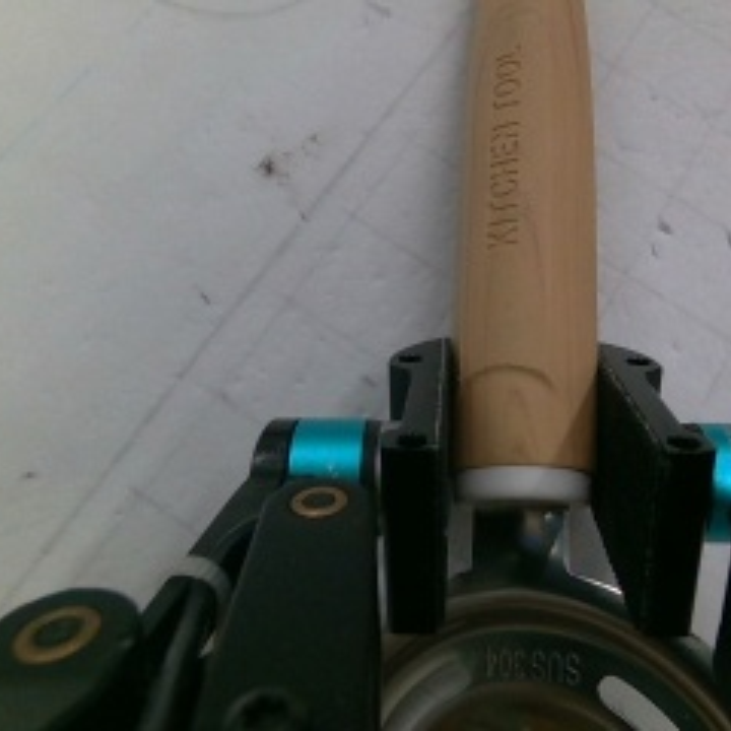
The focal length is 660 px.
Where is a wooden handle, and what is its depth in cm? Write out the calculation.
Position in the image: (528, 257)
Opposite edges: (464, 236), (595, 236)
Apparent size = 595 − 464 = 131 px
Real size ≈ 1.8 cm
Distance from the camera = focal length × real size / apparent size = 660 × 1.8 / 131 = 9.1 cm
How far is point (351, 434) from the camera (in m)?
0.078
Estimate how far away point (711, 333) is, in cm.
12.1
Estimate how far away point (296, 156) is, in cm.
12.1
